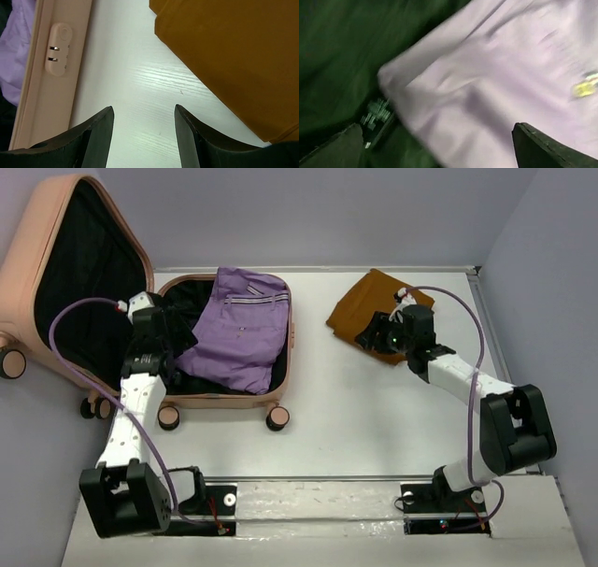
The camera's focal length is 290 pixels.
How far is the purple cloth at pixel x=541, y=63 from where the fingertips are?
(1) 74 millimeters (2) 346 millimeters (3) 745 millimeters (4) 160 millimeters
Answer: 4
